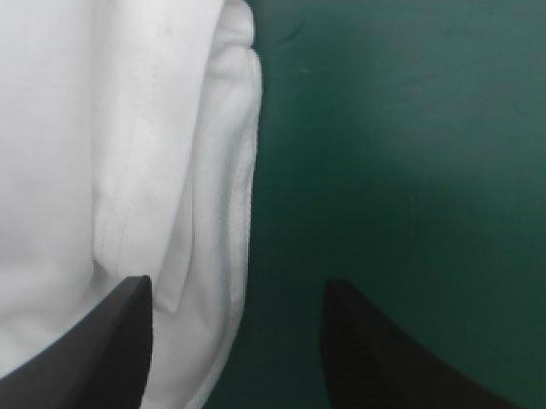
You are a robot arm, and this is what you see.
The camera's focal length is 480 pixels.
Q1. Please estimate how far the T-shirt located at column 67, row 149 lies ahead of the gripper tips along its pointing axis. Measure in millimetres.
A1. About 21 millimetres.

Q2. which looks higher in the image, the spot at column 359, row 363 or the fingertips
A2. The fingertips.

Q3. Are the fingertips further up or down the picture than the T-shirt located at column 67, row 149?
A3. Down.

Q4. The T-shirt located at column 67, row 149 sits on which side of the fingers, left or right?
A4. Left.

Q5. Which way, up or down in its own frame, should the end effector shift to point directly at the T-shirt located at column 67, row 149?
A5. Up.

